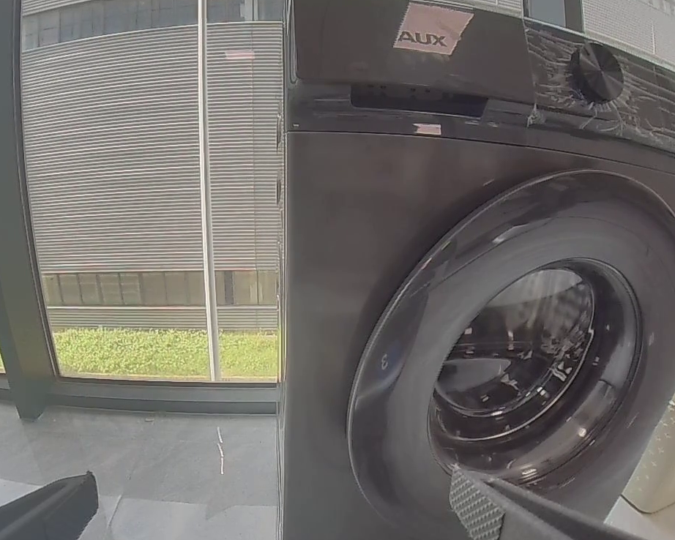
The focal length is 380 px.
Prompt: Find the machine and give the pixel. Not visible? Then just say "skip".
Response: (484,298)

Prompt: How far from the surface at (249,435) is the surface at (415,501) (mm)?
Response: 645

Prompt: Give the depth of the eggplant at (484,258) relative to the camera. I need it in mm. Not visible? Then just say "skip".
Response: skip

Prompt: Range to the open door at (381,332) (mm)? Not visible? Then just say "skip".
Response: skip

